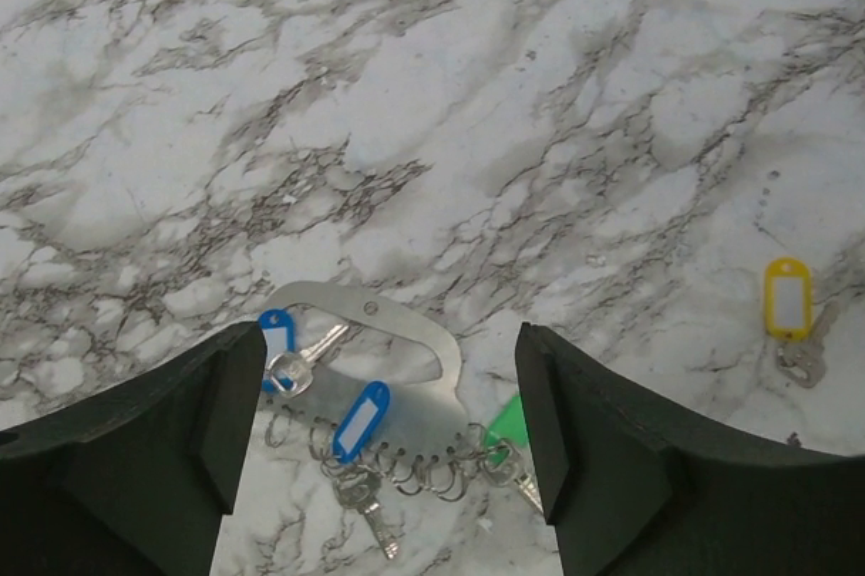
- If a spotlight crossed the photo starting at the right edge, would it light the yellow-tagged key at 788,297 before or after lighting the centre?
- before
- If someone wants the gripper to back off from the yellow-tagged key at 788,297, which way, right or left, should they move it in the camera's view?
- left
